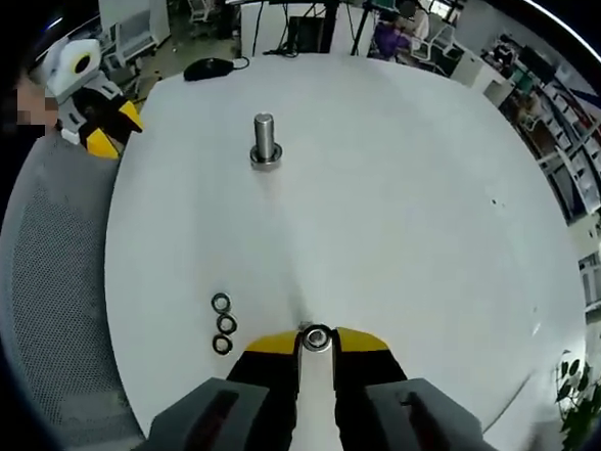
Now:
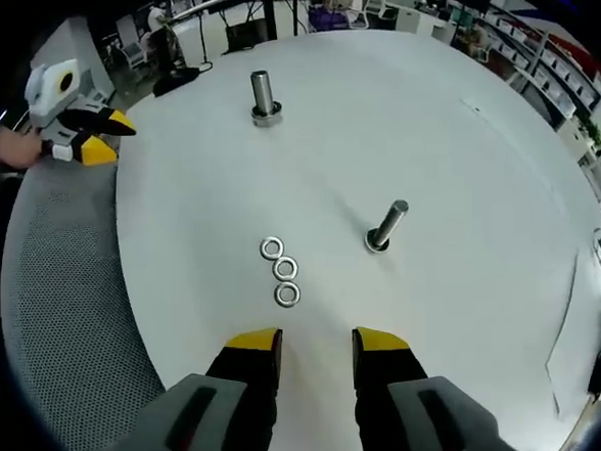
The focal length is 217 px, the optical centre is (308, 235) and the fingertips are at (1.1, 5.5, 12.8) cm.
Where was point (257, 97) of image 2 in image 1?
[258, 140]
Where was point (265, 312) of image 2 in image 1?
[202, 350]
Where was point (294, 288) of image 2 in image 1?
[230, 341]
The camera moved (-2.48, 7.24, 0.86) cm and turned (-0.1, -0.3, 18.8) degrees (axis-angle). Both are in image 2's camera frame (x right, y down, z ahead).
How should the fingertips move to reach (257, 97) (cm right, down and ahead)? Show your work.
In image 1: (258, 140)
Lens distortion: too large to triangulate
Depth ~ 19.8 cm
Right of the camera ~ -5.7 cm
Down from the camera ~ -15.1 cm
From the fingertips = (right, down, depth) - fingertips = (-5.7, -15.1, 19.8) - (1.1, 5.5, 12.8) = (-6.8, -20.6, 7.0) cm
Between the fingers? no
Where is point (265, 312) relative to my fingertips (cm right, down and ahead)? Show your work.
In image 1: (202, 350)
Lens distortion: too large to triangulate
Depth ~ 15.2 cm
Right of the camera ~ -3.3 cm
Down from the camera ~ 5.8 cm
From the fingertips = (right, down, depth) - fingertips = (-3.3, 5.8, 15.2) - (1.1, 5.5, 12.8) = (-4.4, 0.3, 2.4) cm
Between the fingers? no
